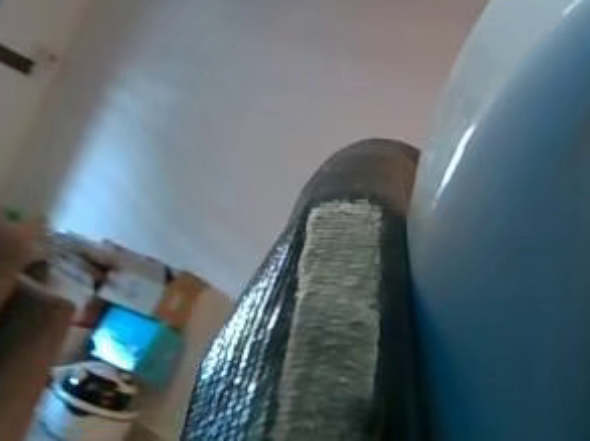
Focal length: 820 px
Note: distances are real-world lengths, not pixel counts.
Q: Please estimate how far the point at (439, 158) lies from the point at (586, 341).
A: The direct distance between the point at (439, 158) and the point at (586, 341) works out to 18 millimetres.
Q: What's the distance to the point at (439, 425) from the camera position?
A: As far as I can tell, the point at (439, 425) is 68 millimetres from the camera.
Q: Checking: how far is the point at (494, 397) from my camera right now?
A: From the viewpoint of this photo, the point at (494, 397) is 66 millimetres away.
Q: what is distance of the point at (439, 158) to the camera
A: The point at (439, 158) has a depth from the camera of 63 millimetres.
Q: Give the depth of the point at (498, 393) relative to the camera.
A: The point at (498, 393) sits 65 millimetres from the camera.
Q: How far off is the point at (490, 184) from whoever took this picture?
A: The range from the camera to the point at (490, 184) is 59 millimetres.
